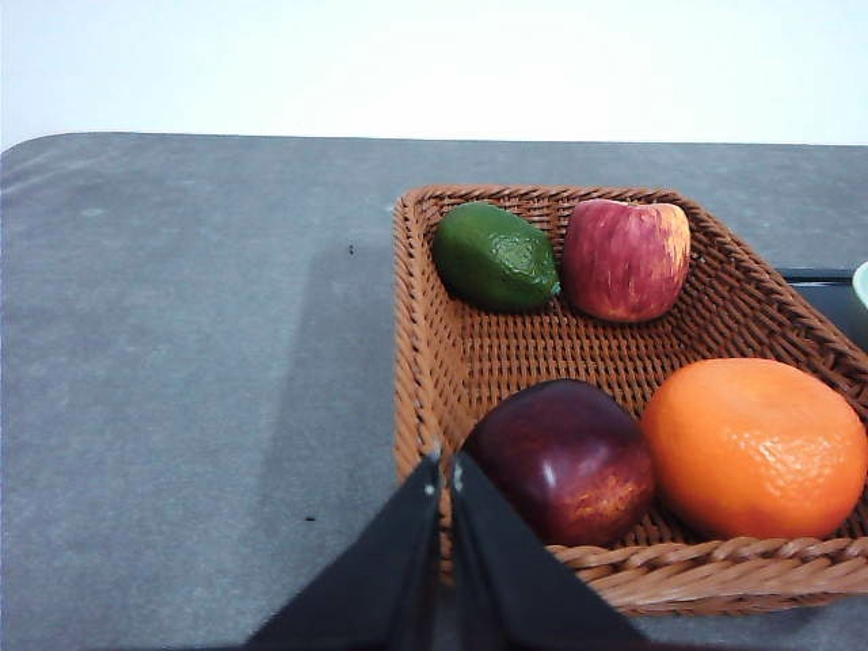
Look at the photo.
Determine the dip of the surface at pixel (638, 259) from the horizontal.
68°
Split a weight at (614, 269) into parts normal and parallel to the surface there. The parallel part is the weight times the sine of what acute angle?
77°
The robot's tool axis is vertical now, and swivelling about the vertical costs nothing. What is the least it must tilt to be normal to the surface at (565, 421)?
7°
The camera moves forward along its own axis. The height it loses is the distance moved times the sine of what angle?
33°
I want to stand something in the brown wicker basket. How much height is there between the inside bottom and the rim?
5.7 cm
